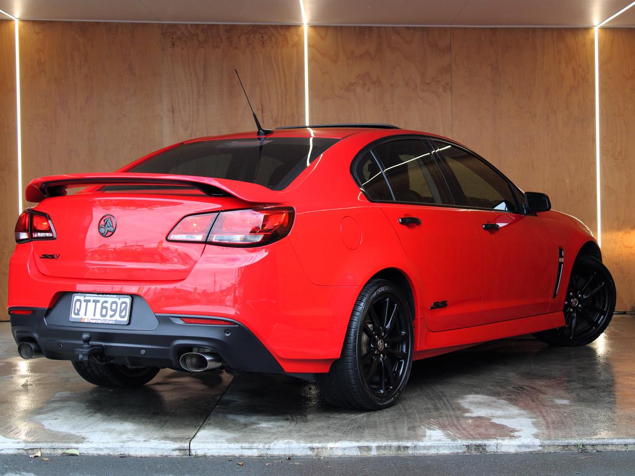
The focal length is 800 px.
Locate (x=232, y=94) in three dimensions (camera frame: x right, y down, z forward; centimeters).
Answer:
(-87, -149, 831)

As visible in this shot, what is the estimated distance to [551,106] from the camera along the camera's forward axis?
27.7ft

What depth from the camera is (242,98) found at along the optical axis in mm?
8346

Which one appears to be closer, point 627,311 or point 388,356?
point 388,356

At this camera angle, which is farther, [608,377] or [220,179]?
[608,377]

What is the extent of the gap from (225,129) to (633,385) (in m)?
4.91

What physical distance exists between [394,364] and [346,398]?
16.9 inches

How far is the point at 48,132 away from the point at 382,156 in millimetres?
4898

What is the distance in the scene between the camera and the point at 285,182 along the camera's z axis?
3.78m

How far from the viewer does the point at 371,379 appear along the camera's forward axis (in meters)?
4.15

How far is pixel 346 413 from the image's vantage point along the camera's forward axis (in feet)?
13.7

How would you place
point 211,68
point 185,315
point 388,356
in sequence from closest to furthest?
point 185,315
point 388,356
point 211,68

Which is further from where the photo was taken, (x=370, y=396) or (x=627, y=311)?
(x=627, y=311)

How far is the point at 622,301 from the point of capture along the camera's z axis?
8.49 meters

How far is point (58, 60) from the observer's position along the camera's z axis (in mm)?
8229

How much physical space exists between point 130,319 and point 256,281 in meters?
0.60

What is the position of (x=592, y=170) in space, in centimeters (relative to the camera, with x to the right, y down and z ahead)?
(287, -71, 842)

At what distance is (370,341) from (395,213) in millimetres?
697

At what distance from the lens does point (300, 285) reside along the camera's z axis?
143 inches

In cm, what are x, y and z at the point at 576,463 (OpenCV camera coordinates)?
(109, 95, 341)

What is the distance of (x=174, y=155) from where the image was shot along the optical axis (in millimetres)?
4463

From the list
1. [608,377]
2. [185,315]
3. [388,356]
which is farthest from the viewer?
[608,377]

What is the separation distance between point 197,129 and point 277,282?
5076 millimetres
